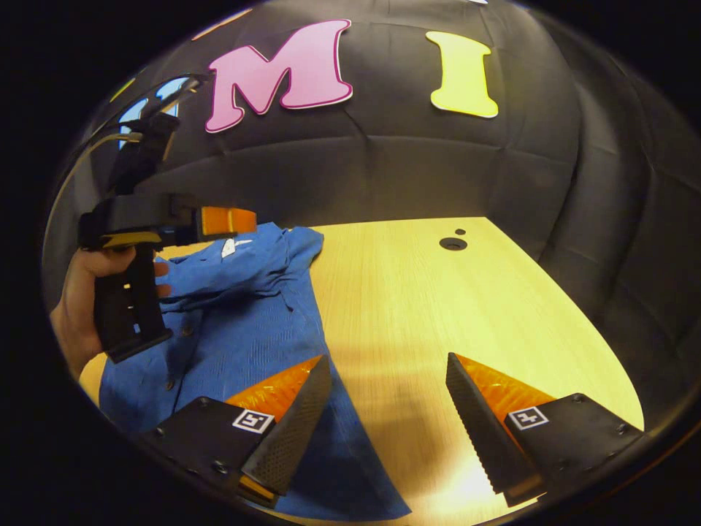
- What's the distance from my viewpoint to point <397, 240> (centimetres)?
= 44.8
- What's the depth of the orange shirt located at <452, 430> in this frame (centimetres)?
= Orange shirt not visible.
- At which pixel can you see the wooden table, and how far away, in centimetres?
= <428, 307>, 28.0 centimeters
